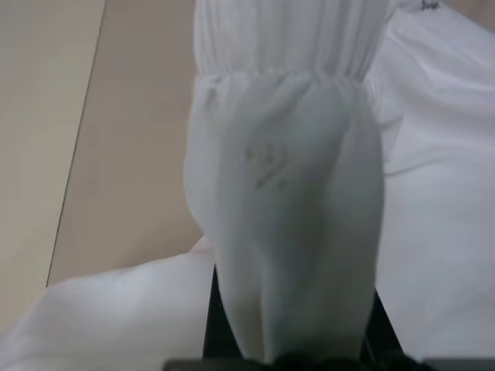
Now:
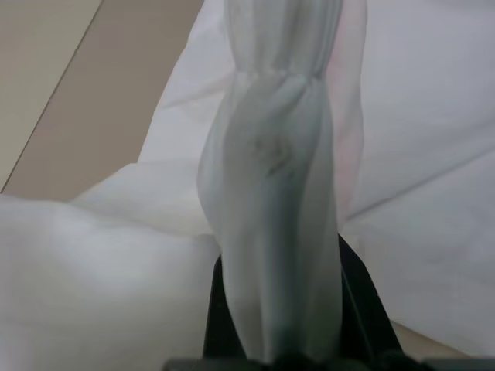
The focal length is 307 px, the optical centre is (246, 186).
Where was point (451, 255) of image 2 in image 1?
[486, 283]
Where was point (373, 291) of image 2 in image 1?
on the gripper
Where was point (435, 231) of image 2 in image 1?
[463, 260]
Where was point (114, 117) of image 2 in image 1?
[115, 210]
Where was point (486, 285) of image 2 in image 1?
out of view
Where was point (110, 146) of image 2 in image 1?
[119, 241]
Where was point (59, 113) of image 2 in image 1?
[62, 216]
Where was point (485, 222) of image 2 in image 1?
out of view
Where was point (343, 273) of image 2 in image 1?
on the gripper
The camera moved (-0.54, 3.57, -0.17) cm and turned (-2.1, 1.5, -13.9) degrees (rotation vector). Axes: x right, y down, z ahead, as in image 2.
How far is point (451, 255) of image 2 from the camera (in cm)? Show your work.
In image 1: (486, 283)
Lens distortion: small
Without the rotation = (486, 283) rotated by (2.1, -1.5, 13.9) degrees = (442, 321)
Shift in y = 321 − 255 = 66 px
Pixels from centre = 321 − 186 = 135 px
Depth = (focal length × move down − pixels from centre × move ahead) ÷ shift = (307 × 3.57 − 135 × (-0.17)) ÷ 66 = (1095.99 − (-22.95)) ÷ 66 = 1118.94 ÷ 66 = 17.0 cm
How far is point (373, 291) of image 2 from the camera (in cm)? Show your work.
In image 1: it moves with the camera, so can't triangulate
Depth ≈ 6.8 cm
